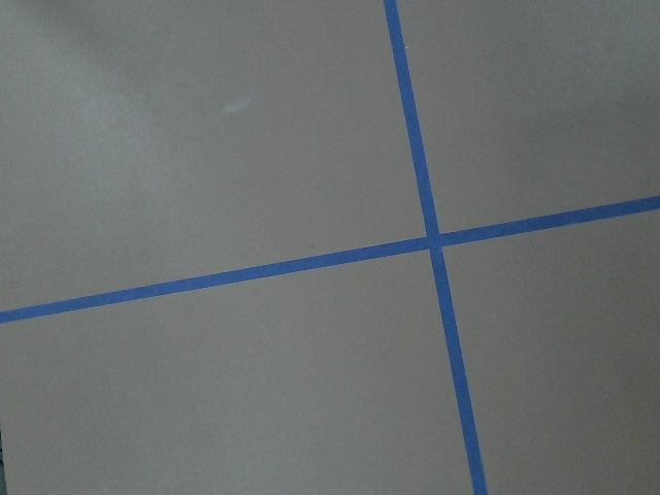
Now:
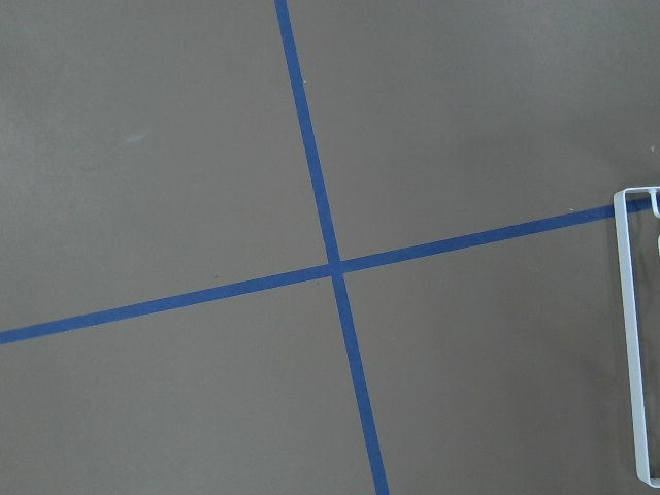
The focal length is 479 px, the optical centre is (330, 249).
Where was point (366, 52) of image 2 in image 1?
[473, 15]
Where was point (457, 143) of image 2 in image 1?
[571, 111]
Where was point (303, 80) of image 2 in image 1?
[405, 47]
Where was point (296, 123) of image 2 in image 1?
[397, 91]
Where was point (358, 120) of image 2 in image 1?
[462, 87]
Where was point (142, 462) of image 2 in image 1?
[237, 424]
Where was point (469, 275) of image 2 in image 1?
[580, 253]
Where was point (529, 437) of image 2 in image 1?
[641, 429]
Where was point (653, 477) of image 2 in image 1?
out of view
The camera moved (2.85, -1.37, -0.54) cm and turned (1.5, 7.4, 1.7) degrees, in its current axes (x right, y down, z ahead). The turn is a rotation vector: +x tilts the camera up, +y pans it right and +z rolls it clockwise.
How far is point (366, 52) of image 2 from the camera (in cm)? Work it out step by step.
In image 1: (473, 15)
Lens distortion: small
Without the rotation = (473, 15) rotated by (-1.5, -7.4, -1.7) degrees = (400, 34)
Shift in x = 400 - 366 = 34 px
Pixels from centre = 400 - 330 = 70 px
Depth = (focal length * move right - pixels from centre * move ahead) / shift = (479 * 2.85 - 70 * (-0.54)) / 34 = (1365.15 - (-37.8)) / 34 = 1402.95 / 34 = 41.3 cm
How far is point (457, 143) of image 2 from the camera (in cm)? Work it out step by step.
In image 1: (571, 111)
Lens distortion: small
Without the rotation = (571, 111) rotated by (-1.5, -7.4, -1.7) degrees = (493, 126)
Shift in x = 493 - 457 = 36 px
Pixels from centre = 493 - 330 = 163 px
Depth = (focal length * move right - pixels from centre * move ahead) / shift = (479 * 2.85 - 163 * (-0.54)) / 36 = (1365.15 - (-88.02)) / 36 = 1453.17 / 36 = 40.4 cm
